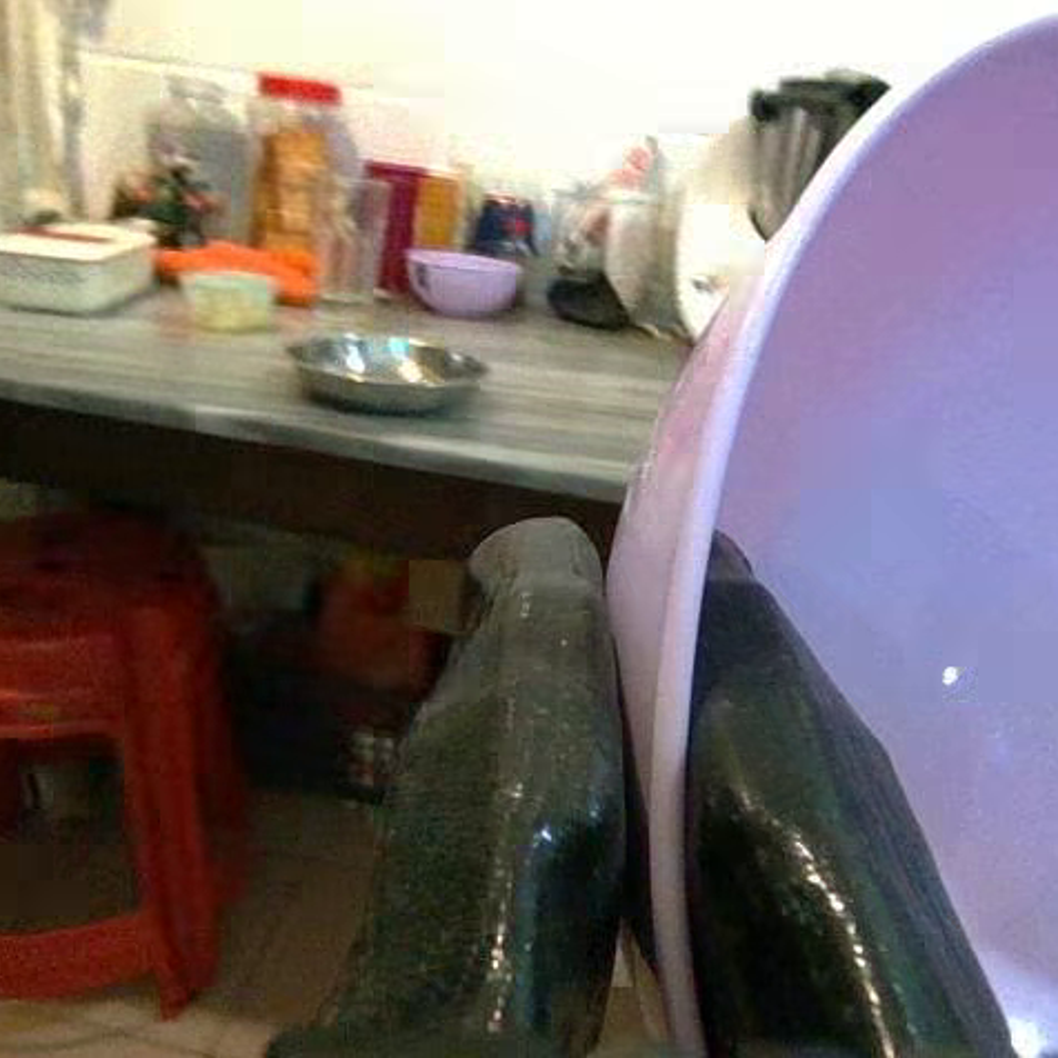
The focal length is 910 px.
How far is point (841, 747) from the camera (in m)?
0.060
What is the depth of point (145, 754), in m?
0.860
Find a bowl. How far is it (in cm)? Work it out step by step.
Position in the image: (463, 285)
Endpoints: (409, 280), (516, 289)
Apparent span = √((516 − 409)² + (289 − 280)²) = 107 px
Actual span ≈ 12.2 cm
Distance = focal length × actual span / apparent span = 910 × 12.2 / 107 = 103.8 cm
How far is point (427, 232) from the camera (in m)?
1.121
